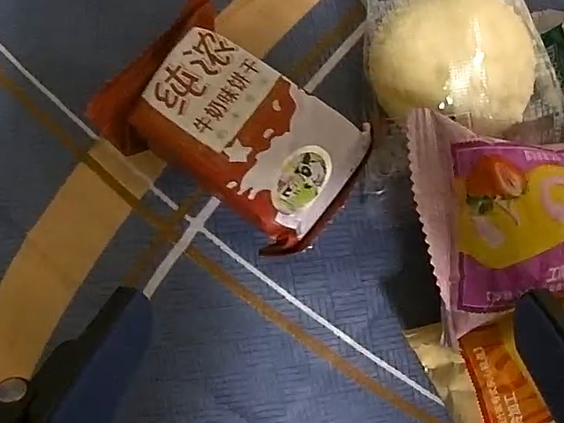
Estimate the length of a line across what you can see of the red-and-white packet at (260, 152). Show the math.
True size ≈ 7.3 cm
Edges: (144, 52), (331, 214)
Size in pixels = √((331 − 144)² + (214 − 52)²) = 247 px
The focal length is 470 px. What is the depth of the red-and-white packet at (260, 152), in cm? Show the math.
Depth = focal length × true size ÷ size in pixels = 470 × 7.3 ÷ 247 = 13.9 cm
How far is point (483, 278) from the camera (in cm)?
11.6
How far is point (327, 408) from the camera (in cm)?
13.5
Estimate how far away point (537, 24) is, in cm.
18.2
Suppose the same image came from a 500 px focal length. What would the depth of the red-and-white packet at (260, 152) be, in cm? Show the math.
Depth = focal length × true size ÷ size in pixels = 500 × 7.3 ÷ 247 = 14.8 cm
